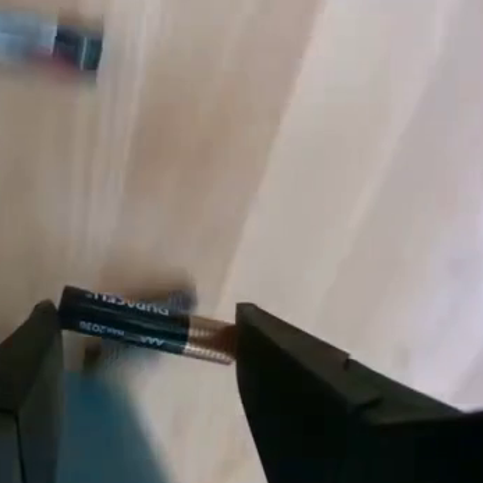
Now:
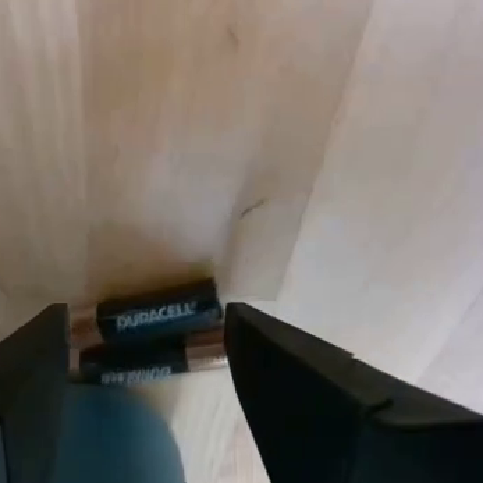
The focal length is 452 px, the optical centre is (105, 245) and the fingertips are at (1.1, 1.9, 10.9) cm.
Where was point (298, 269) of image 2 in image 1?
[237, 268]
